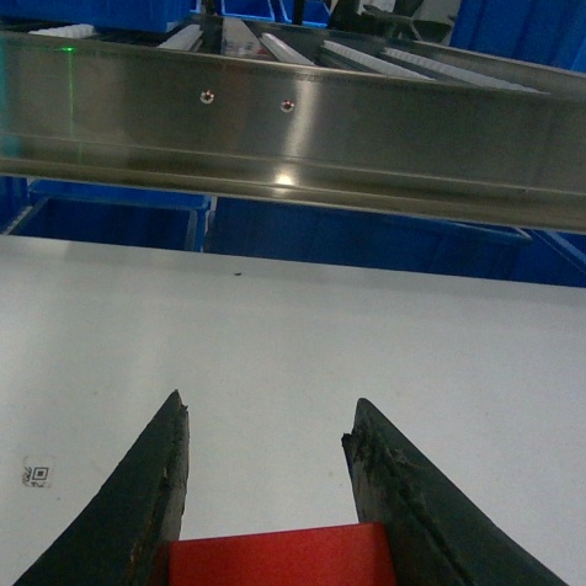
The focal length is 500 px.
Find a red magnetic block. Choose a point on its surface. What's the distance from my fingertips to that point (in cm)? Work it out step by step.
Where the fingertips would meet: pixel (269, 415), depth ≈ 10.1 cm
Red magnetic block: pixel (280, 555), depth ≈ 6.7 cm
Forward = object depth − fingertip depth = 6.7 − 10.1 = -3.4 cm
Right of the fingertips ≈ -0.2 cm
Down from the fingertips ≈ 1.1 cm
Distance = √(forward² + right² + down²) = √((-3.4)² + (-0.2)² + 1.1²) = 3.6 cm
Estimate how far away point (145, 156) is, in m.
0.377
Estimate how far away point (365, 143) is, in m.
0.372
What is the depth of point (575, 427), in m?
0.366
